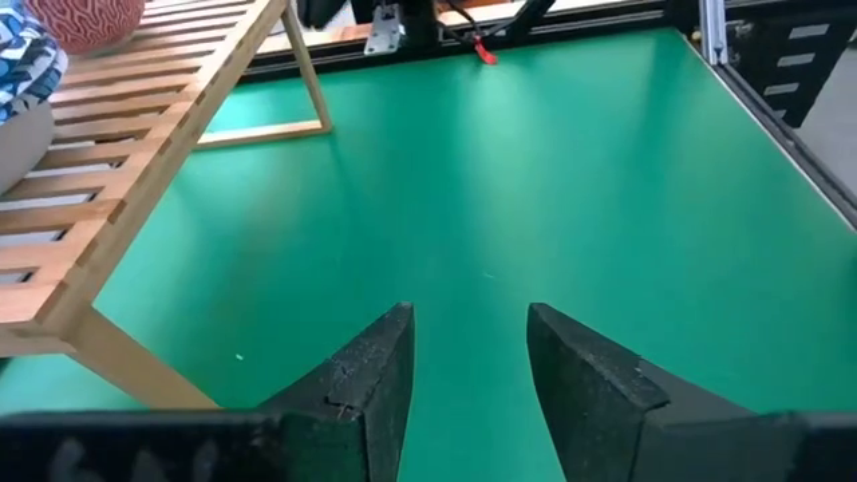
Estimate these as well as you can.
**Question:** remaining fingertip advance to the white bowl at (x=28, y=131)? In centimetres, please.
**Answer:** 12.6

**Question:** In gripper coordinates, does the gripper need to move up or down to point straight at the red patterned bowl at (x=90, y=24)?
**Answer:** up

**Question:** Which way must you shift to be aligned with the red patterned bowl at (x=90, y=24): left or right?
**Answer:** left

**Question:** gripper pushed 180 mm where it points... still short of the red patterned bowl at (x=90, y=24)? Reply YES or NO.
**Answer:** YES.

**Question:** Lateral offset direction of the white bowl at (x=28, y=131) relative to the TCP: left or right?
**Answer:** left

